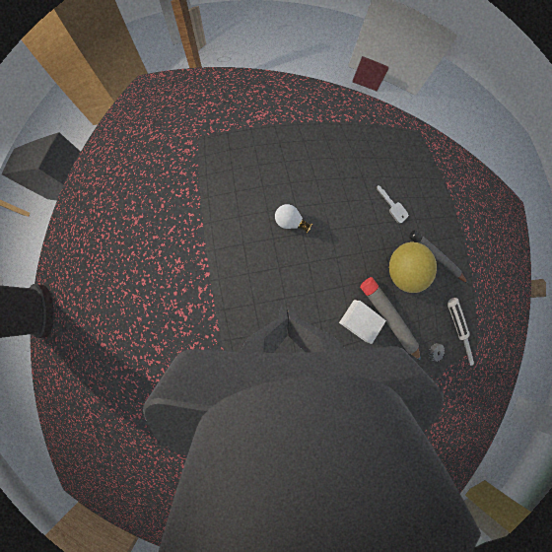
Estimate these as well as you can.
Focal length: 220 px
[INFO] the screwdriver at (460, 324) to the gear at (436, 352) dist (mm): 56
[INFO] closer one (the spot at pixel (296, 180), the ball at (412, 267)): ball at (412, 267)
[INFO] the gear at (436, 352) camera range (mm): 219
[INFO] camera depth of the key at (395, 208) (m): 0.242
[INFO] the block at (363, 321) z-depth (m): 0.212
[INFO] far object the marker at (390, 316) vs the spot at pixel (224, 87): spot at pixel (224, 87)
